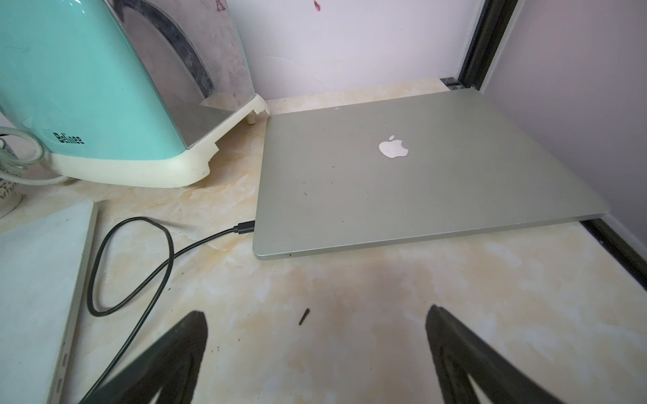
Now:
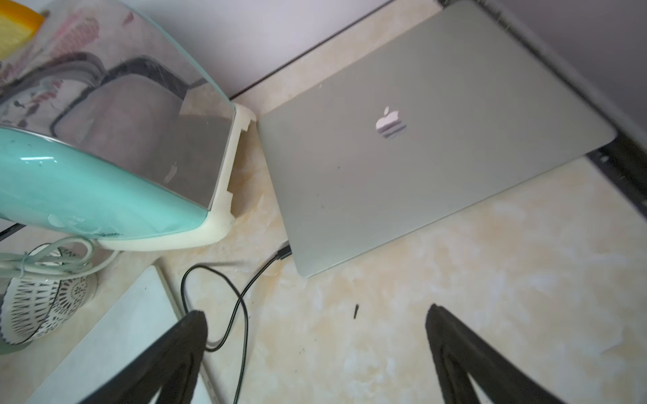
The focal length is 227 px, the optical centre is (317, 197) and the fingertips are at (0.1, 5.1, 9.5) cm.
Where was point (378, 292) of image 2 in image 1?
[339, 301]
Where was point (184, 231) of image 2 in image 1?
[151, 159]
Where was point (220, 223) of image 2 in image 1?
[193, 166]
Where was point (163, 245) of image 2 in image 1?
[119, 174]
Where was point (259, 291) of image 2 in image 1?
[197, 263]
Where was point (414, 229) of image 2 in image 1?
[396, 239]
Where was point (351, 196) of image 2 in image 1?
[337, 195]
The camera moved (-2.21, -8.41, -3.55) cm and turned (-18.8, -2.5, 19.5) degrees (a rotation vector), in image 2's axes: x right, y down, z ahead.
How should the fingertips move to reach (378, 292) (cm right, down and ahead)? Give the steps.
Match in image 1: (339, 301)
Lens distortion: small
Without the rotation = (339, 301) rotated by (18.8, 2.5, -19.5) degrees = (366, 208)
Parallax in y = 208 - 292 = -84 px
Pixels from centre = 208 - 197 = 11 px
Depth = (focal length · move down - pixels from centre · move ahead) / parallax = (227 · (-8.41) - 11 · (-3.55)) / (-84) = (-1909.07 - (-39.05)) / (-84) = -1870.02 / (-84) = 22.3 cm
Right of the camera ≈ 6.0 cm
Down from the camera ≈ 8.7 cm
Offset = (right, down, depth) - fingertips = (6.0, 8.7, 22.3) - (0.1, 5.1, 9.5) = (5.9, 3.6, 12.8) cm
Is that point where the fingertips would close? no
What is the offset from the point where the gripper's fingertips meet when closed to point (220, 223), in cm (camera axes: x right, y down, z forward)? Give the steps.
Match in image 1: (193, 166)
Lens distortion: small
Without the rotation = (193, 166) rotated by (18.8, 2.5, -19.5) degrees = (181, 133)
Parallax in y = 133 - 223 = -90 px
Pixels from centre = 133 - 197 = -64 px
Depth = (focal length · move down - pixels from centre · move ahead) / parallax = (227 · (-8.41) - (-64) · (-3.55)) / (-90) = (-1909.07 - 227.2) / (-90) = -2136.27 / (-90) = 23.7 cm
Right of the camera ≈ -10.2 cm
Down from the camera ≈ 2.5 cm
Offset = (right, down, depth) - fingertips = (-10.2, 2.5, 23.7) - (0.1, 5.1, 9.5) = (-10.3, -2.6, 14.2) cm
Is that point where the fingertips would close? no
